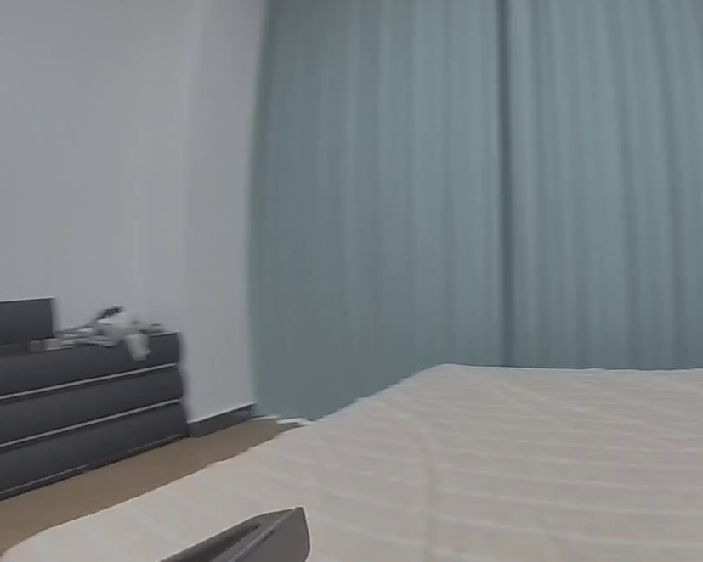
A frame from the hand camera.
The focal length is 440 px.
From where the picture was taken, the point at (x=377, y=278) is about 2.10m away.
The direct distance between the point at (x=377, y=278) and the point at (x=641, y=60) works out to 1.52m.
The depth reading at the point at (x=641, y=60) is 1.42m.
